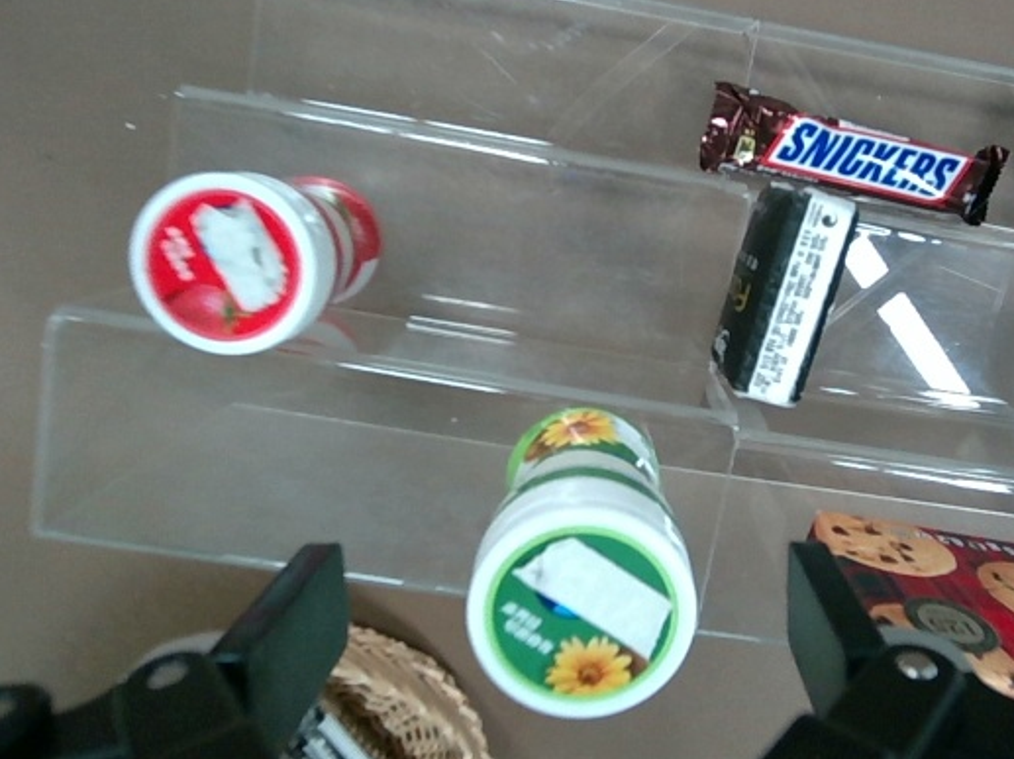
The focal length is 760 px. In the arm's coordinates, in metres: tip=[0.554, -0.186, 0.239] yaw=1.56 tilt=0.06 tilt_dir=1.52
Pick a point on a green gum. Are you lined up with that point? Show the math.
Green gum: pixel (579, 589)
Spot straight below the gripper: (571, 499)
Gap right in the picture ≈ 0.001 m
Gap up in the picture ≈ -0.018 m
Picture right, in the arm's axes = (cos(yaw), sin(yaw)) = (cos(1.56), sin(1.56)) = (0.011, 1.000)
Picture up, in the arm's axes = (-sin(yaw), cos(yaw)) = (-1.000, 0.011)
Move = gap right · picture right + gap up · picture up = 0.001 · (0.011, 1.000) + (-0.018) · (-1.000, 0.011) = (0.018, 0.001) m
Goal = tip + move = (0.554, -0.186) + (0.018, 0.001) = (0.572, -0.185) m
Length of the move = √(0.018² + 0.001²) = 0.018 m
Lined up (within 0.02 m)? 0.018 < 0.02, so yes
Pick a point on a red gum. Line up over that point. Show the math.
Red gum: pixel (246, 263)
Spot straight below the gripper: (571, 499)
Gap right in the picture ≈ -0.095 m
Gap up in the picture ≈ 0.055 m
Picture right, in the arm's axes = (cos(yaw), sin(yaw)) = (cos(1.56), sin(1.56)) = (0.011, 1.000)
Picture up, in the arm's axes = (-sin(yaw), cos(yaw)) = (-1.000, 0.011)
Move = gap right · picture right + gap up · picture up = -0.095 · (0.011, 1.000) + 0.055 · (-1.000, 0.011) = (-0.056, -0.094) m
Goal = tip + move = (0.554, -0.186) + (-0.056, -0.094) = (0.498, -0.280) m
Length of the move = √((-0.056)² + (-0.094)²) = 0.109 m
Lined up already (within 0.02 m)? 0.109 ≥ 0.02, so no
